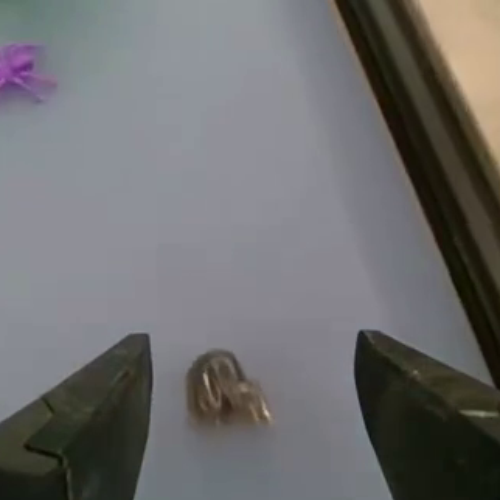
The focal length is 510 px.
the small dark metallic trinket less than 0.033m from the end effector fingertips

no

Tell me how to nudge the arm so it's aiming right at the purple spider. Answer in a sentence.

The gripper is lined up with the purple spider once it moves 0.086m left and 0.063m up.

if the hand moves 0.08m straight ahead, does it still fall short of the purple spider

yes

